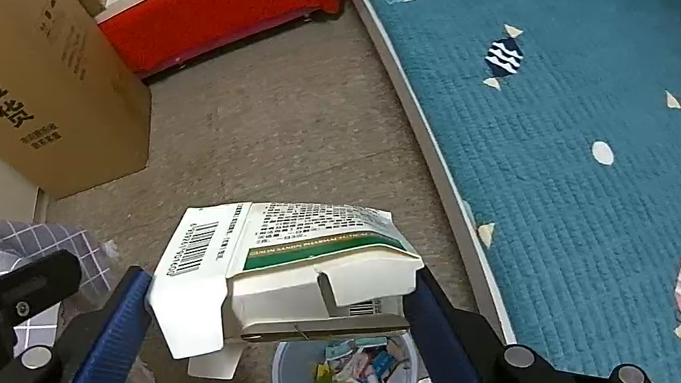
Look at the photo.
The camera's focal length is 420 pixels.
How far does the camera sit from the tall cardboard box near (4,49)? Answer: 88.1 cm
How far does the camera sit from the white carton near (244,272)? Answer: 10.4 cm
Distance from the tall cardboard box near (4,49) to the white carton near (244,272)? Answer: 108.7 cm
